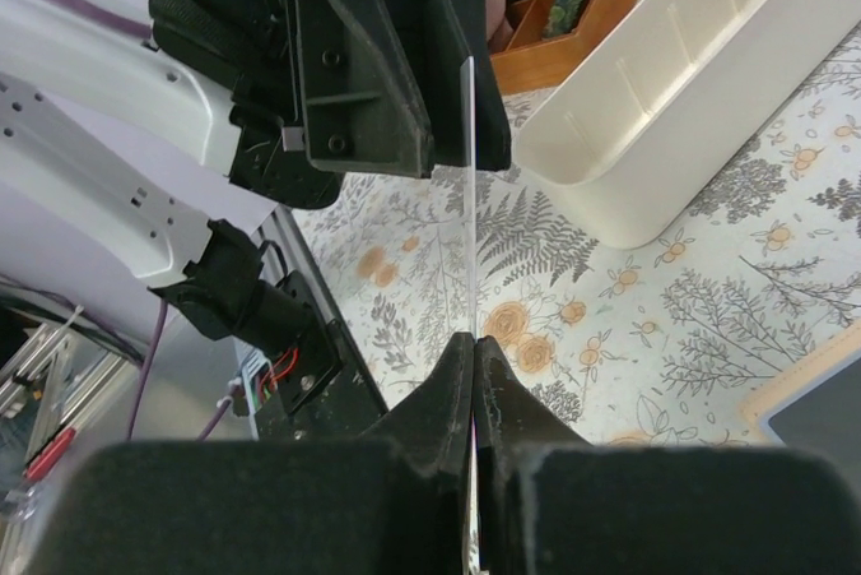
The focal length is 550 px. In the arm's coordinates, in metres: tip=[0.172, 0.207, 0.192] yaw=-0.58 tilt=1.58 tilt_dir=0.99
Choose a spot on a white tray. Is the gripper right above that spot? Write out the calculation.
White tray: pixel (704, 10)
Going straight down, the gripper lands at: (707, 518)
Offset right in the picture: about 0.102 m
Offset up in the picture: about 0.342 m
Picture right, in the arm's axes = (cos(yaw), sin(yaw)) = (cos(-0.58), sin(-0.58)) = (0.836, -0.548)
Picture up, in the arm's axes = (-sin(yaw), cos(yaw)) = (0.548, 0.836)
Move = offset right * picture right + offset up * picture up = 0.102 * (0.836, -0.548) + 0.342 * (0.548, 0.836) = (0.273, 0.230) m
New position = tip + move = (0.172, 0.207) + (0.273, 0.230) = (0.445, 0.437) m
Length of the move = sqrt(0.273^2 + 0.230^2) = 0.357 m
Lined up (within 0.02 m)? 0.357 >= 0.02, so no
